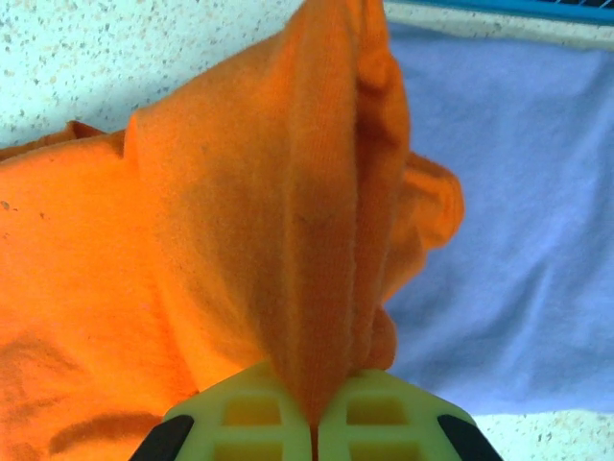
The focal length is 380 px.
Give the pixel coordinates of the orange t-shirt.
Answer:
(193, 241)

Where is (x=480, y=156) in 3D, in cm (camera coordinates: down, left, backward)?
(-4.6, -10.2, -22.1)

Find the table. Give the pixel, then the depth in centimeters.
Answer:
[97,49], 21.9 centimeters

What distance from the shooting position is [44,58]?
215 mm

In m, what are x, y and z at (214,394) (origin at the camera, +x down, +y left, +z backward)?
(0.030, 0.018, -0.070)

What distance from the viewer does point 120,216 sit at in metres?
0.169

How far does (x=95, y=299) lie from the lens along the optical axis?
175 millimetres

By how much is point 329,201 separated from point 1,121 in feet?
0.750

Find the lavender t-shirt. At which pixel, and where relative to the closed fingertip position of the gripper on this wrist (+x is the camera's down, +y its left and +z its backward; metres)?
[518,192], offset (-0.059, -0.123, -0.128)

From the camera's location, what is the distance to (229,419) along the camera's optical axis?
2.61 inches

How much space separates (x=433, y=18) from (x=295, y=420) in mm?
268

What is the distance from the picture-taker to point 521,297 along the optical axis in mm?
215

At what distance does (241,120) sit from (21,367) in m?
0.170

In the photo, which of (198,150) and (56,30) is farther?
(56,30)

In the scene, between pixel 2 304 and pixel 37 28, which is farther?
pixel 37 28

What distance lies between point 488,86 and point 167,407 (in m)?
0.250

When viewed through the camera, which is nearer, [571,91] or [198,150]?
[198,150]

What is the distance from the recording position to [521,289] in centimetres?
21.6

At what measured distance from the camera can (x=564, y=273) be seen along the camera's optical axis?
21.9cm

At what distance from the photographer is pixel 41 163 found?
168 millimetres
